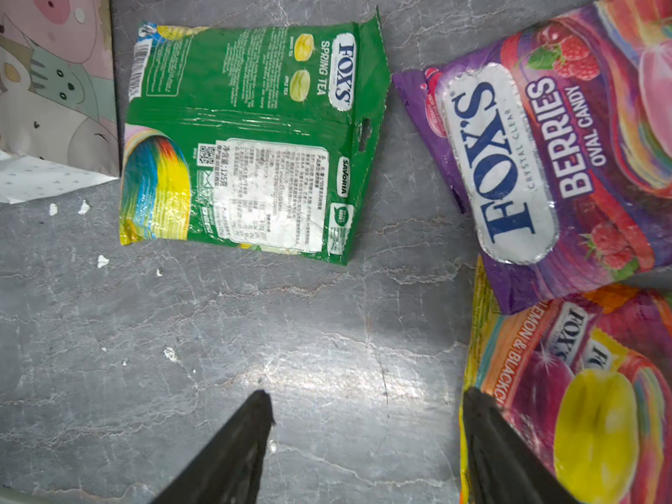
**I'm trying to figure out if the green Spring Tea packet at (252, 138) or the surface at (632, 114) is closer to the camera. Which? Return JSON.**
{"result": "surface at (632, 114)"}

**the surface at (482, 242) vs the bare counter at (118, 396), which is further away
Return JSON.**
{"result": "bare counter at (118, 396)"}

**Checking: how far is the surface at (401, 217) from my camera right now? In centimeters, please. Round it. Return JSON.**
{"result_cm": 17}

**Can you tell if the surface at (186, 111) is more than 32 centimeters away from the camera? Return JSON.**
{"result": false}

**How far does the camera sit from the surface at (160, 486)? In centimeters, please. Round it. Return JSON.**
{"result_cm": 22}

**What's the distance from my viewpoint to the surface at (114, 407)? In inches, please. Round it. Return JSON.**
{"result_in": 9}

